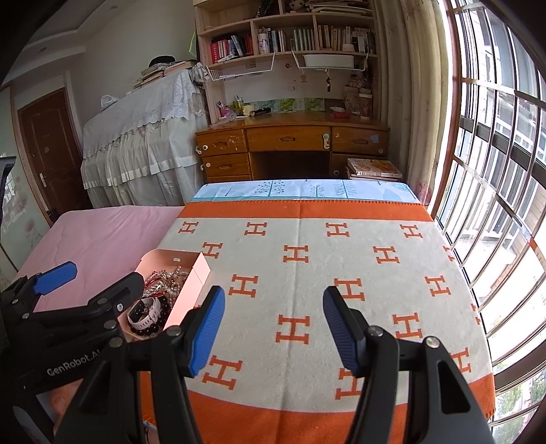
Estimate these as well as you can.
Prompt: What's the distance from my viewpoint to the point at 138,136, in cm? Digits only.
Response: 118.2

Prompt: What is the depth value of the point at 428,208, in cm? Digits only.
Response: 70.9

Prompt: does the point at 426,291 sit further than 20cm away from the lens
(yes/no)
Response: Yes.

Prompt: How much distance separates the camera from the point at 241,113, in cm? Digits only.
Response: 138.3

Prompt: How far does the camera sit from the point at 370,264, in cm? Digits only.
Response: 34.5

